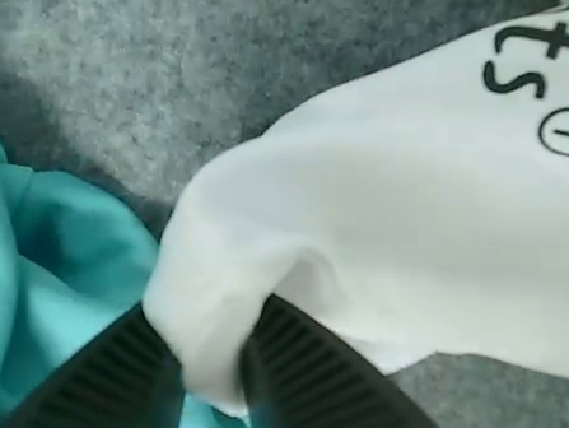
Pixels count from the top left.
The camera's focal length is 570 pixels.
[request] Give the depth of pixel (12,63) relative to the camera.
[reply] 5.4 inches
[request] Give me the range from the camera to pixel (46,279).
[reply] 5.1 inches
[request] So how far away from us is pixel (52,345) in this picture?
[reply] 5.1 inches
